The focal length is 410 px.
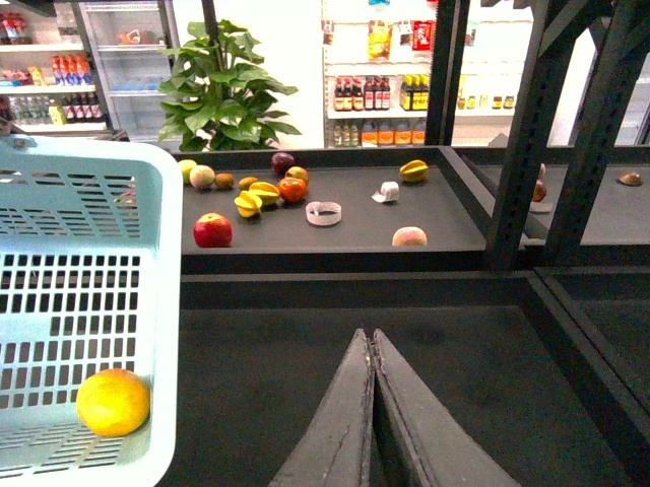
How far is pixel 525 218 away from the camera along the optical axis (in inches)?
29.87

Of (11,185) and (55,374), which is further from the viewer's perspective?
(55,374)

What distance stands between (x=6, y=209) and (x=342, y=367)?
0.481 meters

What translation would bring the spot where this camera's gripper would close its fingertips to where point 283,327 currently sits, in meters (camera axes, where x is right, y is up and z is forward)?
(-0.086, -0.126, 0.659)

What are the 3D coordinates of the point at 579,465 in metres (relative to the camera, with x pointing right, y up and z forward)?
(0.330, -0.282, 0.520)

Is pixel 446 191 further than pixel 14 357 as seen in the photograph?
Yes

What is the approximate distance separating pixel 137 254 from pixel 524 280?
0.675 meters

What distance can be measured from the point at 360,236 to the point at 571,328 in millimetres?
517

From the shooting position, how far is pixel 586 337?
0.638m

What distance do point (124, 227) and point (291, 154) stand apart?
3.427 ft

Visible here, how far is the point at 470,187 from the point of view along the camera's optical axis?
3.649 ft

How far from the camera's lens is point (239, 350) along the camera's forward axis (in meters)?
0.711

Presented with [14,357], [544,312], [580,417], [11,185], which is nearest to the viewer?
[11,185]

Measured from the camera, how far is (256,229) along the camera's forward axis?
1089mm

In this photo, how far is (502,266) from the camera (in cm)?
81.2

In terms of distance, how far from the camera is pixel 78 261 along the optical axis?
507 millimetres

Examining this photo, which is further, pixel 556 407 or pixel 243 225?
pixel 243 225

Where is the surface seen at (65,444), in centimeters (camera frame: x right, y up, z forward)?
(-24.7, -18.7, 38.1)

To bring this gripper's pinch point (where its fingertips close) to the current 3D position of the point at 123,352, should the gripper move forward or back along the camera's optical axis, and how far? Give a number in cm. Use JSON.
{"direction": "forward", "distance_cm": 38.1}

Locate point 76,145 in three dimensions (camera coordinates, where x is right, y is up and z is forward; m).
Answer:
(-0.216, 0.090, 0.349)

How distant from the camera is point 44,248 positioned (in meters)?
0.488

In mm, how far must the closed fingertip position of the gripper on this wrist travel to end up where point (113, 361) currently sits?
470

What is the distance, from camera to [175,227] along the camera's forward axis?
355 mm

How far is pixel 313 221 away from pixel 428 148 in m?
0.609

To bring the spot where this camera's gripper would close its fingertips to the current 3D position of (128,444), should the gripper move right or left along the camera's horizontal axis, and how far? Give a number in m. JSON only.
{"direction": "left", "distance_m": 0.191}

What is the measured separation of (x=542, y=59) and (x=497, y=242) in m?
0.328

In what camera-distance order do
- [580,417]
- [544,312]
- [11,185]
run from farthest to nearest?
1. [544,312]
2. [580,417]
3. [11,185]
